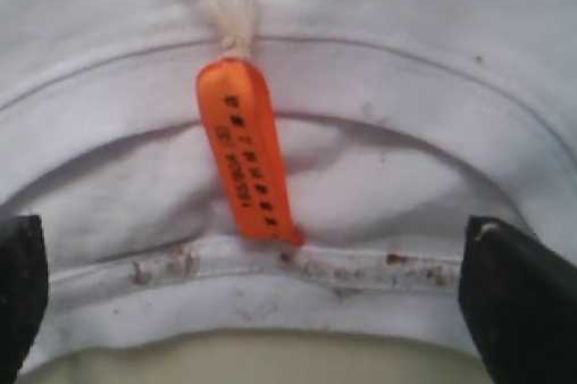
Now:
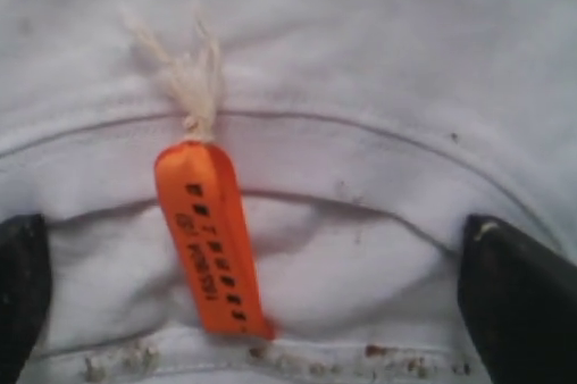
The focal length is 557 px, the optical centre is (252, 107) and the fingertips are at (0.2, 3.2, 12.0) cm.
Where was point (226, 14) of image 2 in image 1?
out of view
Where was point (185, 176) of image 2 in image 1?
[224, 90]
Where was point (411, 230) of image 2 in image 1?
[434, 150]
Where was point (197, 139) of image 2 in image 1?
[235, 55]
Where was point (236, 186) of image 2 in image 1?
[270, 107]
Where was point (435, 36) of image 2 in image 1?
out of view
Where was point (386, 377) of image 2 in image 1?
[406, 284]
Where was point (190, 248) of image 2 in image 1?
[227, 158]
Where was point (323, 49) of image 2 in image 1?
out of view
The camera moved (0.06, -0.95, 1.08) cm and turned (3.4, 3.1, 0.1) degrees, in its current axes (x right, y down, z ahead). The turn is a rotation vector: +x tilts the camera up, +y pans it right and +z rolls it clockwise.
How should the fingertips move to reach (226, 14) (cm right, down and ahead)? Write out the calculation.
Same point in image 1: out of view, so can't triangulate
Depth: about 11.5 cm
Right of the camera = (x - centre x) * depth / focal length = (226 - 252) * 11.5 / 557 = -0.5 cm
Down from the camera = (y - centre y) * depth / focal length = (14 - 107) * 11.5 / 557 = -1.9 cm
Offset = (right, down, depth) - fingertips = (-0.5, -1.9, 11.5) - (0.2, 3.2, 12.0) = (-0.7, -5.1, -0.5) cm
Would the fingertips close on that exact spot? no
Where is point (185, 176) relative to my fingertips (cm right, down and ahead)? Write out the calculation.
Same point in image 1: (224, 90)
Lens distortion: small
Corrected for the turn = (224, 90) rotated by (-3.4, -3.1, -0.1) degrees = (194, 123)
Parallax in y = 123 - 176 = -53 px
Pixels from centre = 123 - 107 = 16 px
Depth = (focal length * move down - pixels from centre * move ahead) / parallax = (557 * (-0.95) - 16 * 1.08) / (-53) = (-529.15 - 17.28) / (-53) = -546.43 / (-53) = 10.3 cm
Right of the camera = (x - centre x) * depth / focal length = (185 - 252) * 10.3 / 557 = -1.2 cm
Down from the camera = (y - centre y) * depth / focal length = (176 - 107) * 10.3 / 557 = 1.3 cm
Offset = (right, down, depth) - fingertips = (-1.2, 1.3, 10.3) - (0.2, 3.2, 12.0) = (-1.4, -1.9, -1.7) cm
Would the fingertips close on that exact spot? no
